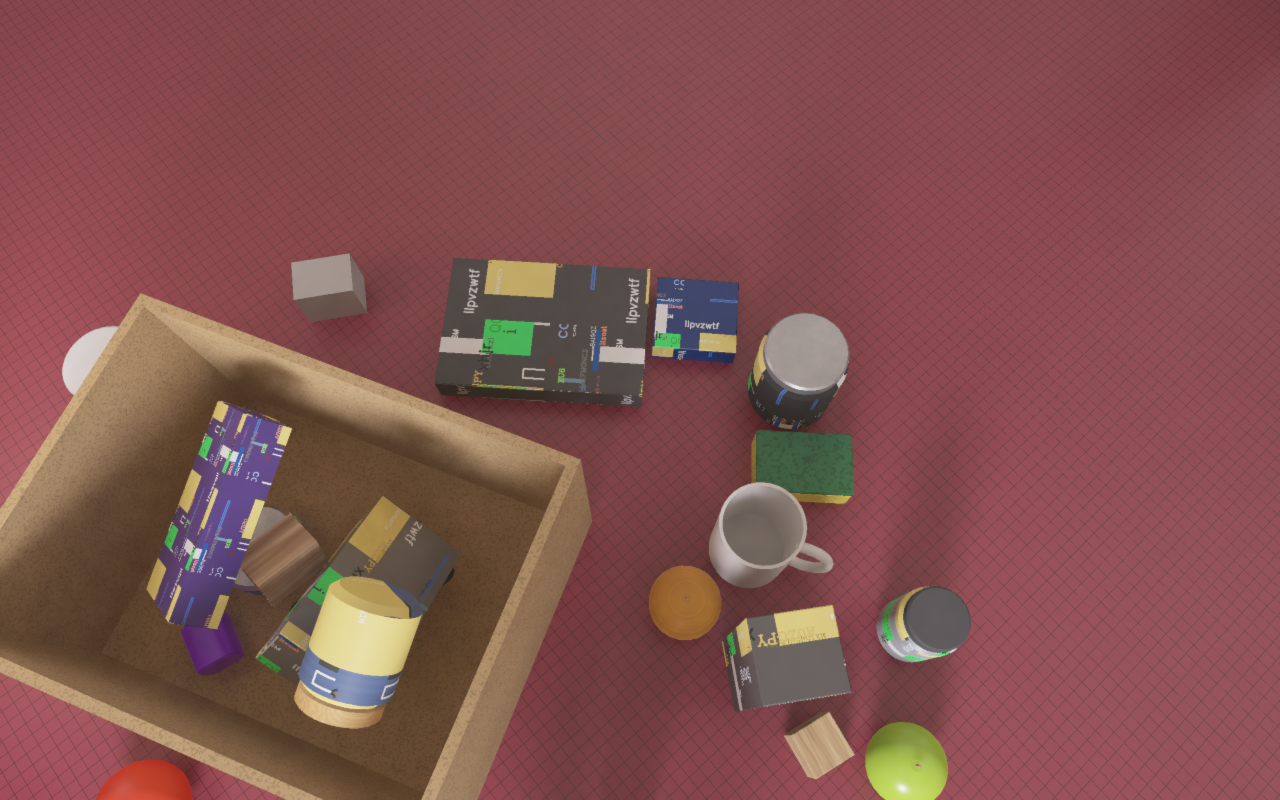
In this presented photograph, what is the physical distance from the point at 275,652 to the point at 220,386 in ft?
1.001

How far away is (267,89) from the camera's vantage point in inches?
42.99

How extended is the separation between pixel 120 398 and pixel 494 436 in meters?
0.331

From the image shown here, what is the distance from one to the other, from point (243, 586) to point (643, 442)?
41.3 centimetres

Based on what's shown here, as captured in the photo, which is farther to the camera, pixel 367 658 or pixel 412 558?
pixel 412 558

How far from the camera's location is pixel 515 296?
0.960 metres

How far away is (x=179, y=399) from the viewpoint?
838 millimetres

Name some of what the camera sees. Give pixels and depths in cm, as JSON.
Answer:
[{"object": "sponge", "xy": [805, 464], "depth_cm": 89.3}]

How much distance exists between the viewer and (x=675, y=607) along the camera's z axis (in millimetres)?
821

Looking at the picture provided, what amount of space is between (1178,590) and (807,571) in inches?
14.83

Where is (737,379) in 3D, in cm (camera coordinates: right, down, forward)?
(10.5, -2.2, 96.6)

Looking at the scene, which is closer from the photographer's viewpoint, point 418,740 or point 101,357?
point 101,357

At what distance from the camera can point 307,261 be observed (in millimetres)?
949

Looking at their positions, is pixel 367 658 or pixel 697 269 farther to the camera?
pixel 697 269

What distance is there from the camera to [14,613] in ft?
2.390

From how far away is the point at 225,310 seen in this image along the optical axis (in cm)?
98.9

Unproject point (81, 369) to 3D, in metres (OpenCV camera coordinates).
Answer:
(-0.508, -0.028, 0.813)

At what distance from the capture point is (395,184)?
3.435 ft
